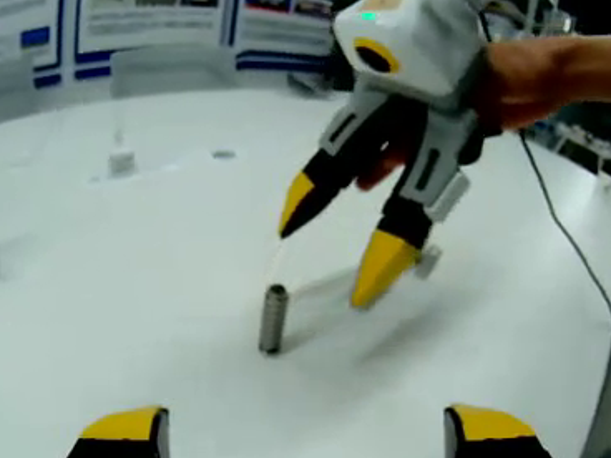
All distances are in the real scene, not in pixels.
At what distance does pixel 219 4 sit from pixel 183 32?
30.4cm

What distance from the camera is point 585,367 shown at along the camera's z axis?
24.9 centimetres

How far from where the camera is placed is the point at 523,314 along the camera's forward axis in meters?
0.314

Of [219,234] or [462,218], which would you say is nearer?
[219,234]

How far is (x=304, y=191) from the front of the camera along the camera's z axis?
0.791 ft

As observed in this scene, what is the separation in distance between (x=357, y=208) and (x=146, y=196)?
269 mm

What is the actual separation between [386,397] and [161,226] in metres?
0.275

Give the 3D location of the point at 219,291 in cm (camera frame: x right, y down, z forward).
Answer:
(-7.2, 5.2, 28.6)

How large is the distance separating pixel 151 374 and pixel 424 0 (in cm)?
27.0

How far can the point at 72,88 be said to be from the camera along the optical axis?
1.584 meters

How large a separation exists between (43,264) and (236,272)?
0.631ft

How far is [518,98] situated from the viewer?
0.189m

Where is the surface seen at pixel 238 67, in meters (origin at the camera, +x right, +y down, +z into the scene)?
(-0.457, -1.119, 2.219)

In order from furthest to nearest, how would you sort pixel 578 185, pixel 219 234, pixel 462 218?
1. pixel 578 185
2. pixel 462 218
3. pixel 219 234

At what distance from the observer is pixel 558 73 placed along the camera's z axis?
0.593 feet

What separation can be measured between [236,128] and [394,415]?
62.5cm

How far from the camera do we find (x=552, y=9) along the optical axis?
71.20 inches

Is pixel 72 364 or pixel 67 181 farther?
pixel 67 181

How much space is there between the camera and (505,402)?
8.56 inches

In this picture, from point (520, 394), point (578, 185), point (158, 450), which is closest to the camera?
point (158, 450)

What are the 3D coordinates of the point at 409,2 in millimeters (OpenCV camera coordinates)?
(50, -110, 140)

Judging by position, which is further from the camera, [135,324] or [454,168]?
[135,324]

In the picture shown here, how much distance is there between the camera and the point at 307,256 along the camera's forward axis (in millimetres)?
348
